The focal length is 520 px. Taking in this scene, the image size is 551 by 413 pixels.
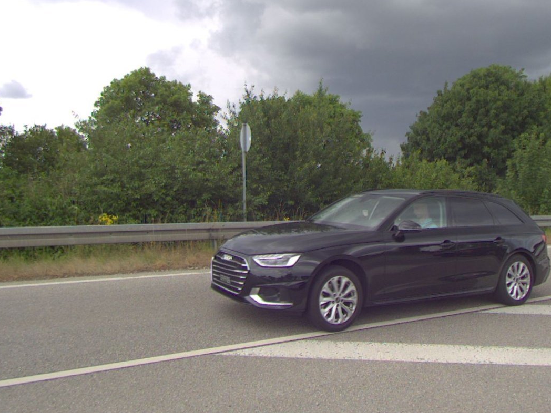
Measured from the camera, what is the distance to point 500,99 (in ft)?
112

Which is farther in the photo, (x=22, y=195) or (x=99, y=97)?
(x=99, y=97)

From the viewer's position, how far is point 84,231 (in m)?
8.83

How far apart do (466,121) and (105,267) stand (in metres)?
30.8

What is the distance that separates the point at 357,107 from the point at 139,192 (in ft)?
101

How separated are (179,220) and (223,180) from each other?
1.26m

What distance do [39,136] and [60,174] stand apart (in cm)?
1973

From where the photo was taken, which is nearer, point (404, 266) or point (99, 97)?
point (404, 266)

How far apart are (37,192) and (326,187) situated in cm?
682

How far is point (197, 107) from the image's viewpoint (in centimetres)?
3277

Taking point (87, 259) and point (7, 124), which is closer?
point (87, 259)

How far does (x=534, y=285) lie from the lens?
7.03 metres

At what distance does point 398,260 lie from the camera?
228 inches

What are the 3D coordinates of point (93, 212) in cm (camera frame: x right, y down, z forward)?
(-370, 11, 1049)

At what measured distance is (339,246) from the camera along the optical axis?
5.65 metres

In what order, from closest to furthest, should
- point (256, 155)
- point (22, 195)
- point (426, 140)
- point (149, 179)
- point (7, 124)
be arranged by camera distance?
point (22, 195) < point (149, 179) < point (256, 155) < point (7, 124) < point (426, 140)

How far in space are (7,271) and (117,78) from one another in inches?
1045

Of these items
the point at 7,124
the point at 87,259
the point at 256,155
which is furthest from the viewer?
the point at 7,124

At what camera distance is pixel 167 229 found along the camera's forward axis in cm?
958

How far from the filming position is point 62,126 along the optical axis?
30043 millimetres

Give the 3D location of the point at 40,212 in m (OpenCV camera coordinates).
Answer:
(-4.71, 0.11, 10.38)

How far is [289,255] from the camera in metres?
6.13

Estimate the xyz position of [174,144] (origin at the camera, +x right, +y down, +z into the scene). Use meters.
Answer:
(-2.31, -1.37, 11.73)
